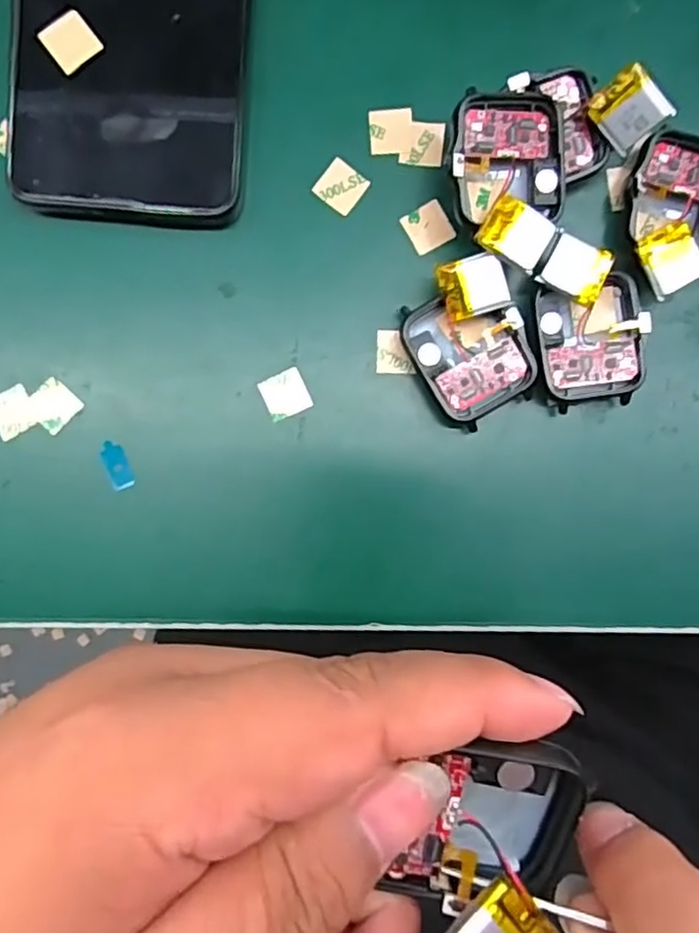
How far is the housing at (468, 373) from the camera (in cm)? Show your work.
Edge pixels: (415, 308), (476, 431)
Actual span ~ 4.8 cm
Span in the image = sqrt((476 - 415)**2 + (431 - 308)**2) = 137 px
Focal length ~ 650 px
Distance = focal length * actual span / span in the image = 650 * 4.8 / 137 = 22.8 cm
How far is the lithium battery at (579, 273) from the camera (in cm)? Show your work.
Edge pixels: (548, 255), (604, 284)
Actual span ~ 2.1 cm
Span in the image = sqrt((604 - 548)**2 + (284 - 255)**2) = 63 px
Distance = focal length * actual span / span in the image = 650 * 2.1 / 63 = 21.7 cm
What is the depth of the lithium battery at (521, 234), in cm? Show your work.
Edge pixels: (485, 217), (548, 253)
Actual span ~ 2.3 cm
Span in the image = sqrt((548 - 485)**2 + (253 - 217)**2) = 73 px
Distance = focal length * actual span / span in the image = 650 * 2.3 / 73 = 20.5 cm
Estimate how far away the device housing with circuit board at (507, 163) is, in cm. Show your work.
Edge pixels: (476, 92), (476, 229)
Actual span ~ 4.6 cm
Span in the image = 229 - 92 = 137 px
Distance = focal length * actual span / span in the image = 650 * 4.6 / 137 = 21.8 cm
